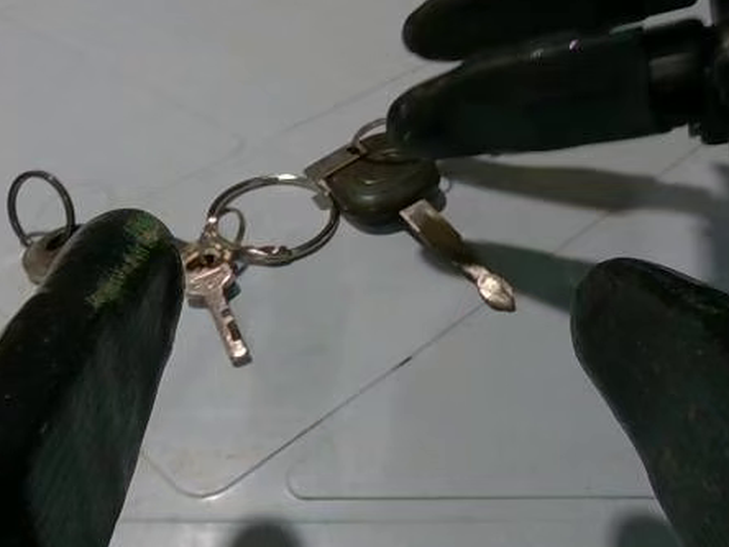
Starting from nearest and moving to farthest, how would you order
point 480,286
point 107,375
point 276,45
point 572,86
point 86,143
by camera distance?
point 107,375
point 572,86
point 480,286
point 86,143
point 276,45

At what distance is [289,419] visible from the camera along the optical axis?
0.530ft

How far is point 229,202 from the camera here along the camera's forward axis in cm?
22.1

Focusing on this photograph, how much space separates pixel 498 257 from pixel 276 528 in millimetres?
98

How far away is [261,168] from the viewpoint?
235mm

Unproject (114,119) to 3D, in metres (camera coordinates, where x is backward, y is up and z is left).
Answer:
(-0.266, 0.064, 0.103)

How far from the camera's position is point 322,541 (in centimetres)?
14.0

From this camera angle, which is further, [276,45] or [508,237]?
[276,45]

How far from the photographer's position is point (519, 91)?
0.144 metres

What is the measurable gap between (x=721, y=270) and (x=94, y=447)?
17.4cm

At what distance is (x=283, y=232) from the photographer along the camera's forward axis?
20.9cm

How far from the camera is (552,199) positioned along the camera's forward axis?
0.700 feet

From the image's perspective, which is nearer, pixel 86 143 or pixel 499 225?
pixel 499 225

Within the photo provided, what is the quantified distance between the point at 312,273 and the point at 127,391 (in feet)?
0.385

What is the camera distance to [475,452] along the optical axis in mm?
153

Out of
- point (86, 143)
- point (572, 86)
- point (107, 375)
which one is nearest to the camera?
point (107, 375)

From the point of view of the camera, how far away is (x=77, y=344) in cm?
6.7

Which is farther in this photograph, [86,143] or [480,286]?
[86,143]

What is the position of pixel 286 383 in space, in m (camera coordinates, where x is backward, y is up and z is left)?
(-0.169, -0.027, 0.020)

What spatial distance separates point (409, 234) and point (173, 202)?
0.267 feet

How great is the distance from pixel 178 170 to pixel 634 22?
15.5 cm

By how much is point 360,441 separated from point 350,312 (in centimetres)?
3.9

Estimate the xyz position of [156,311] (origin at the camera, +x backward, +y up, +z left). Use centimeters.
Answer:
(-9.0, -0.5, 2.8)
